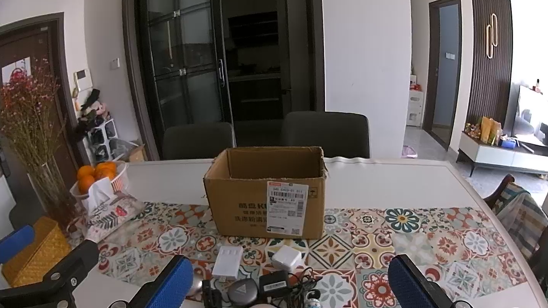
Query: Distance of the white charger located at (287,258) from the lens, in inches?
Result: 16.7 in
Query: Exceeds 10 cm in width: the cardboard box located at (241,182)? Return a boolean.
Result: true
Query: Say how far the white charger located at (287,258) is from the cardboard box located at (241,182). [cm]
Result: 16.3 cm
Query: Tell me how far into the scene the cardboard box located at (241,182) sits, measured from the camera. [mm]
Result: 421 mm
